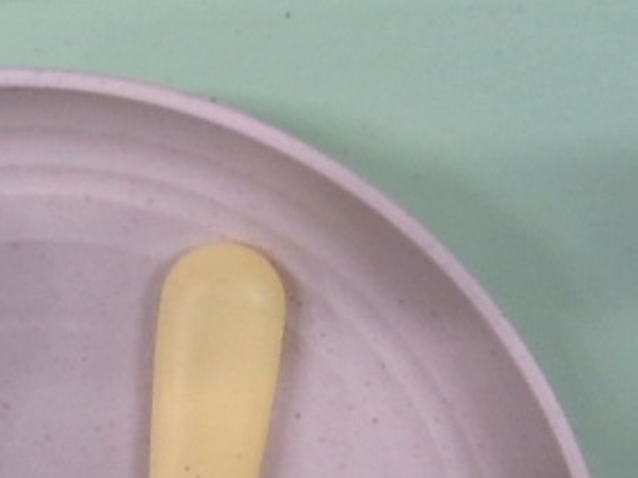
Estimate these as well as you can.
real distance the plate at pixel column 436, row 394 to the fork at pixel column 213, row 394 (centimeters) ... 4.2
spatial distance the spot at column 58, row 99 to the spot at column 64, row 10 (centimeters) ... 3.0
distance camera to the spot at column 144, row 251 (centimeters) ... 16.0
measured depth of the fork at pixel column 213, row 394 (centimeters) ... 14.9
